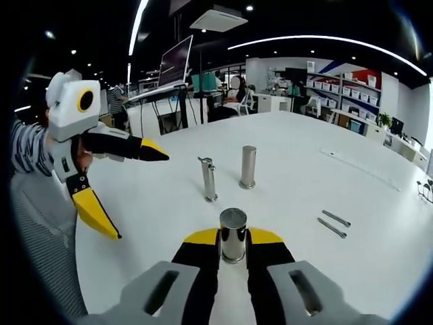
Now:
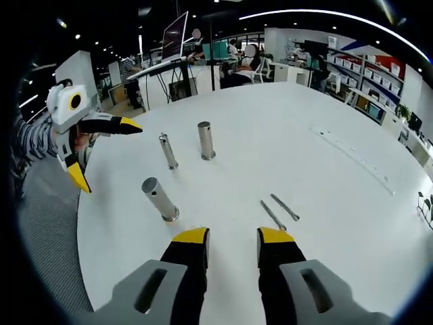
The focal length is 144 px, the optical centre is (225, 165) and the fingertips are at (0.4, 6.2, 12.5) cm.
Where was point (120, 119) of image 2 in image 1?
[139, 140]
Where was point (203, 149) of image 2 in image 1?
[243, 177]
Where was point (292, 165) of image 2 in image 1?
[324, 183]
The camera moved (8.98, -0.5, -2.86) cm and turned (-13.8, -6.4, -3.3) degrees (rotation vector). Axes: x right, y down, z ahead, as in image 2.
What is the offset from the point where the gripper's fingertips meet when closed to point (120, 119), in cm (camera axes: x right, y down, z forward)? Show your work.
Match in image 1: (139, 140)
Lens distortion: too large to triangulate
Estimated depth ≈ 19.8 cm
Right of the camera ≈ -18.9 cm
Down from the camera ≈ -8.4 cm
From the fingertips = (right, down, depth) - fingertips = (-18.9, -8.4, 19.8) - (0.4, 6.2, 12.5) = (-19.3, -14.6, 7.3) cm
Would the fingertips close on that exact spot? no
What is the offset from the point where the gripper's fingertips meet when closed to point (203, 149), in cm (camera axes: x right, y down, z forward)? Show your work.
Match in image 1: (243, 177)
Lens distortion: small
Without the rotation = (243, 177) rotated by (13.8, 6.4, 3.3) degrees = (260, 144)
Shift in x = 260 - 203 = 57 px
Pixels from centre = 260 - 225 = 35 px
Depth = (focal length · move right - pixels from centre · move ahead) / shift = (144 · 8.98 - 35 · (-2.86)) / 57 = (1293.12 - (-100.1)) / 57 = 1393.22 / 57 = 24.4 cm
Right of the camera = (x - centre x) · depth / focal length = (203 - 225) · 24.4 / 144 = -3.7 cm
Down from the camera = (y - centre y) · depth / focal length = (149 - 165) · 24.4 / 144 = -2.7 cm
From the fingertips = (right, down, depth) - fingertips = (-3.7, -2.7, 24.4) - (0.4, 6.2, 12.5) = (-4.1, -8.9, 11.9) cm
Would the fingertips close on that exact spot? no
